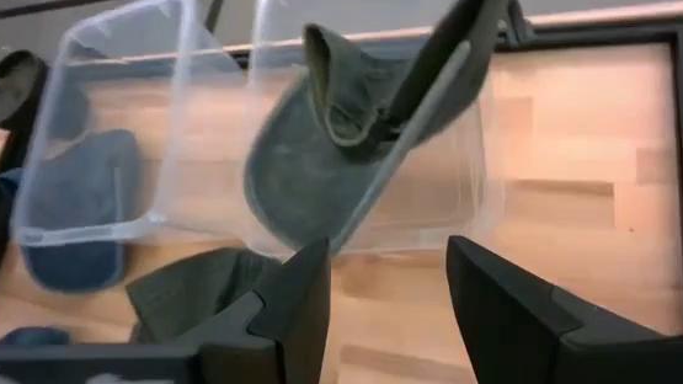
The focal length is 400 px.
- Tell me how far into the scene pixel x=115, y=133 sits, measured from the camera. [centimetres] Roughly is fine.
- 59 cm
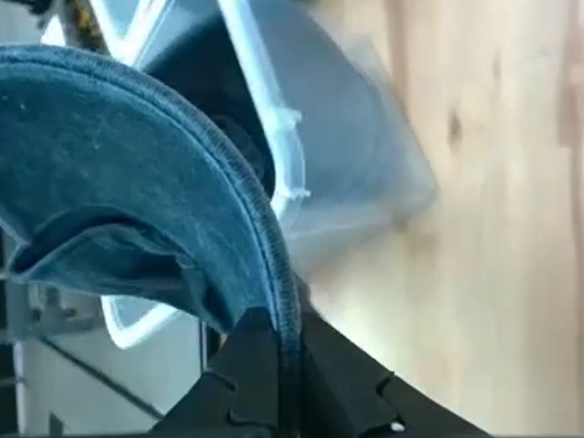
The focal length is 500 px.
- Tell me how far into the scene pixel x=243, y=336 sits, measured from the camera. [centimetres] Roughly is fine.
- 9 cm
